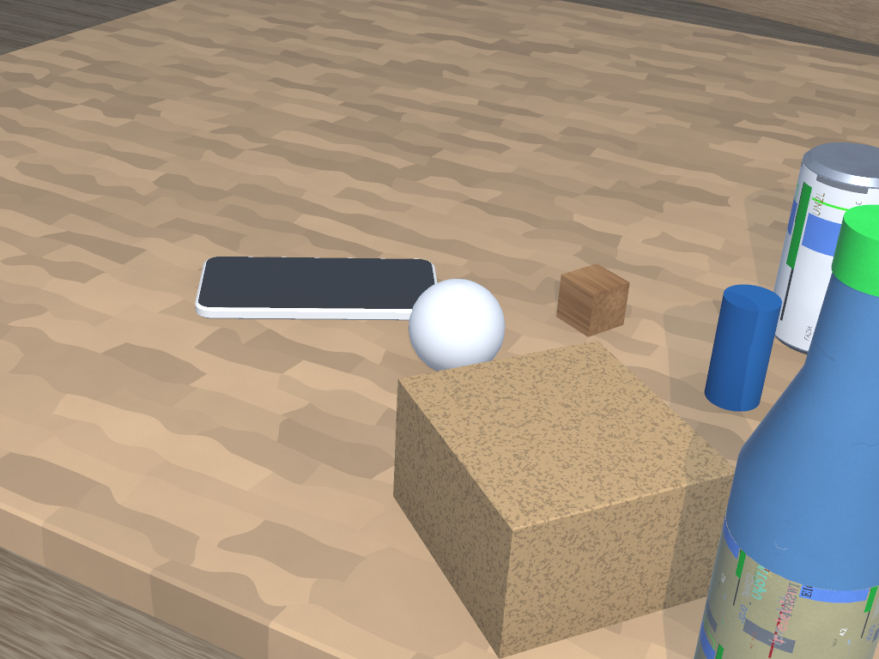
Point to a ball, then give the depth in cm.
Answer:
(456,324), 66.5 cm

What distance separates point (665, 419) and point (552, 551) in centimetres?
9.6

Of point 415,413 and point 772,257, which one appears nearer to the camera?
point 415,413

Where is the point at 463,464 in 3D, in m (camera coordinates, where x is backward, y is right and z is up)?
(-0.504, 0.010, -0.058)

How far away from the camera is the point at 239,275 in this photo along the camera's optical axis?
0.780 meters

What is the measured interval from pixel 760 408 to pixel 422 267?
9.75 inches

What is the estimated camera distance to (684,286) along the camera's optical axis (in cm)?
81.8

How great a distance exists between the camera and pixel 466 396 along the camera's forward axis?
54.9 centimetres

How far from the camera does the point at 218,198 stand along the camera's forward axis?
2.974ft

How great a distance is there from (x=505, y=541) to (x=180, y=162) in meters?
0.588

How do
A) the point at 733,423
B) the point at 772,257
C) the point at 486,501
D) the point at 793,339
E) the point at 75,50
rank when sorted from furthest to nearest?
the point at 75,50
the point at 772,257
the point at 793,339
the point at 733,423
the point at 486,501

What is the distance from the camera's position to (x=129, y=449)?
62.0 centimetres

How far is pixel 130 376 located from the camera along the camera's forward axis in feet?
2.236

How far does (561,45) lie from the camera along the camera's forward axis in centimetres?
132.2

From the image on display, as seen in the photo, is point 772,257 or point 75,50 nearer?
point 772,257

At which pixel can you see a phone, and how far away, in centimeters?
[312,287], 77.0 centimeters

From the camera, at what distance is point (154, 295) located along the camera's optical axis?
0.767m

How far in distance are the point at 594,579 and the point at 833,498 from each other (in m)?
0.156

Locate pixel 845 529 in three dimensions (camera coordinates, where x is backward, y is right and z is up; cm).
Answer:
(-36.9, 12.7, -6.3)
